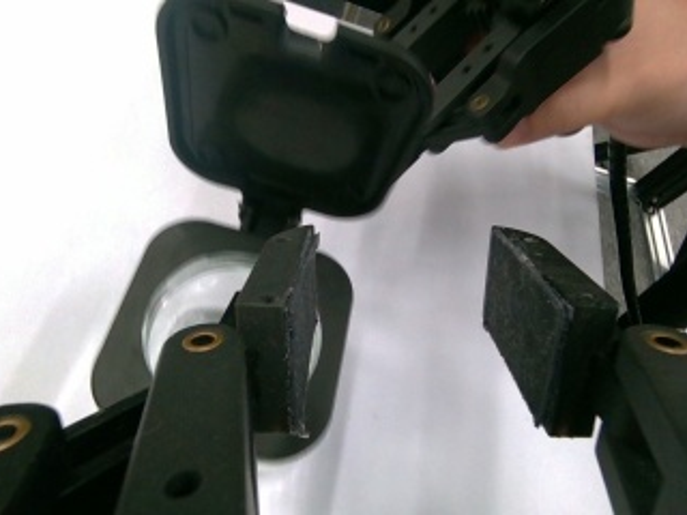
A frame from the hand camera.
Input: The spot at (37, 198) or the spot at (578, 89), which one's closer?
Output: the spot at (578, 89)
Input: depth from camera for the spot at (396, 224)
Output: 28.6 cm
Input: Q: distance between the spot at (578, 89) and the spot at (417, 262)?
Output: 13.0 cm
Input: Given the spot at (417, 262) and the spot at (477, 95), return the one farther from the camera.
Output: the spot at (417, 262)
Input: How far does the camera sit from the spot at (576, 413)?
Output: 7.8 cm
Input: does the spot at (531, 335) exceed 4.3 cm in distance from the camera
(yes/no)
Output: yes
